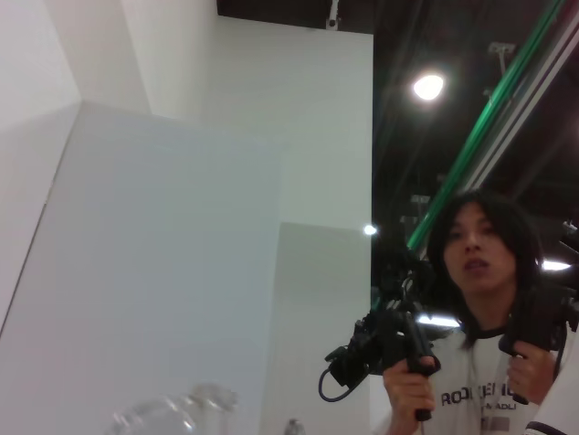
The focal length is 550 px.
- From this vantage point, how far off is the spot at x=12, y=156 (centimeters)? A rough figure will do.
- It's 81 centimeters away.
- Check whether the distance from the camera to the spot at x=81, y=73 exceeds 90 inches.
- no
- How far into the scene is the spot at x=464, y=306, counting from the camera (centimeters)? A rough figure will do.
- The camera is 112 centimeters from the spot at x=464, y=306.
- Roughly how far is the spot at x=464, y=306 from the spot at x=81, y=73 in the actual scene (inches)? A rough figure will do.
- approx 34 inches
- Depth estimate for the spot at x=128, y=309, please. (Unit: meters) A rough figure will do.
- Roughly 0.87 meters from the viewpoint.
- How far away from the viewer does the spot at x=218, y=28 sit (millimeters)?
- Its depth is about 2630 millimeters.
